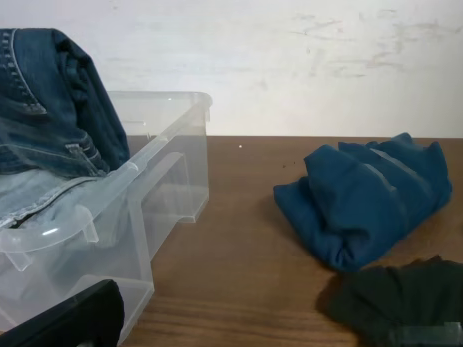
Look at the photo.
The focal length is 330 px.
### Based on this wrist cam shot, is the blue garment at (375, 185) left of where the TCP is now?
No.

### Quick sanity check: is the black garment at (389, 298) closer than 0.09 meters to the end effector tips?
No.

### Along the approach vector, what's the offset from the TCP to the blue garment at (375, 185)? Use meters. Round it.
That'd be 0.20 meters.

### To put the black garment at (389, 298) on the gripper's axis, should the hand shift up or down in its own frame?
Move down.

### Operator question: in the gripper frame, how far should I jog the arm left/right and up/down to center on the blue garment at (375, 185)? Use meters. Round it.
It's 0.09 meters to the right and 0.06 meters down in the gripper's frame.

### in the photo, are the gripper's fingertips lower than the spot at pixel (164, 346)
No.

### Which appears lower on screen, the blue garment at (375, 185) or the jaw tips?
The jaw tips are lower in the picture.

